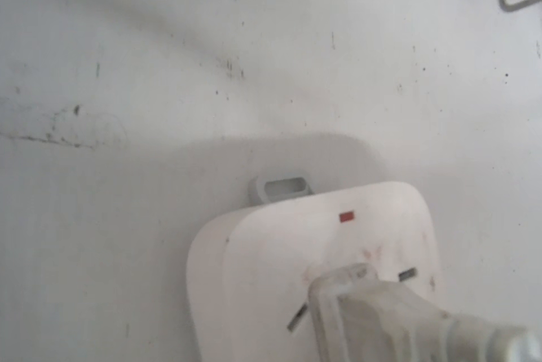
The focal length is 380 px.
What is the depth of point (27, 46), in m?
0.091
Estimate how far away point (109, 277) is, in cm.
9.8
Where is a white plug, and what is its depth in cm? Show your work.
Location: (392, 343)
Edge pixels: (315, 329), (537, 341)
Span in pixels = √((537 - 315)² + (341 - 329)²) = 222 px
Physical span ≈ 4.8 cm
Distance = focal length · physical span / span in pixels = 380 · 4.8 / 222 = 8.2 cm
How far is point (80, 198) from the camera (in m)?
0.095
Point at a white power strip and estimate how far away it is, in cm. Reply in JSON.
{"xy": [260, 253], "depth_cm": 9.8}
